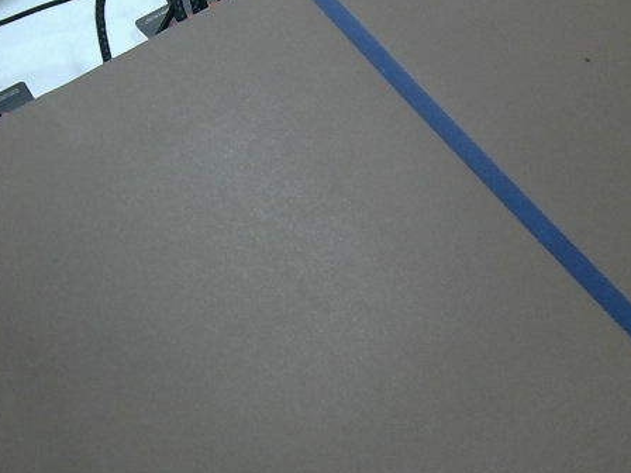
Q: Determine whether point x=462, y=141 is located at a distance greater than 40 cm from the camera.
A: nope
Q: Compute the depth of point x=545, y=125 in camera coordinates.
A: 28.7 cm
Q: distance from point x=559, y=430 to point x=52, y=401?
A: 18.5 cm
